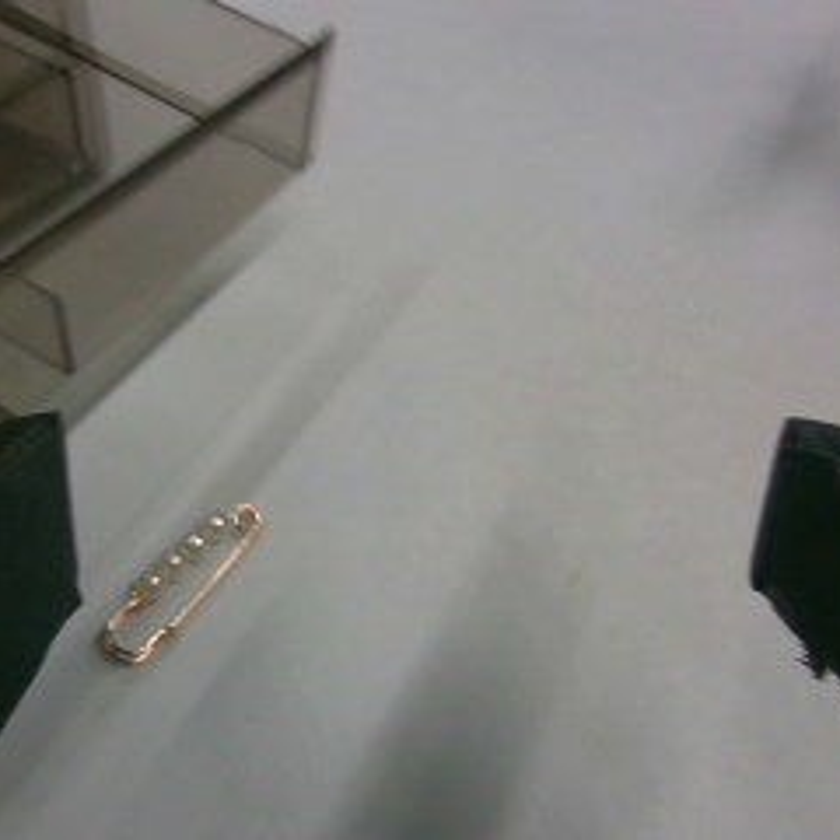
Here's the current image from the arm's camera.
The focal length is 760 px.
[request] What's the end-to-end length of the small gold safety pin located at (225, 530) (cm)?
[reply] My estimate is 3.8 cm.
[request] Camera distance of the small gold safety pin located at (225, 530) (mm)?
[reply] I'd estimate 150 mm.
